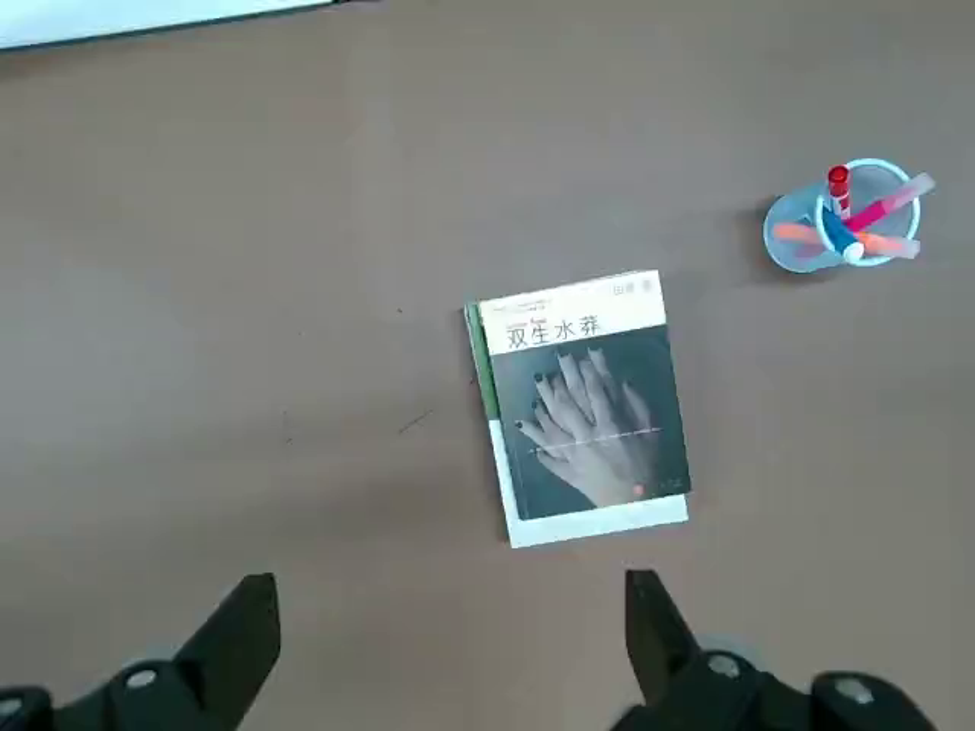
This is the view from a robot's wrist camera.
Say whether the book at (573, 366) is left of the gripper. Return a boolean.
false
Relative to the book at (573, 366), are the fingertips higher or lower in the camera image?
The fingertips are lower in the camera image.
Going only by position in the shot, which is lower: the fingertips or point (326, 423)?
In the shot, the fingertips appear lower than point (326, 423).
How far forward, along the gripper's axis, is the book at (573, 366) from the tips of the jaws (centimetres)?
Depth-wise, along the approach, the book at (573, 366) lies in front of the fingers by 39.3 cm.
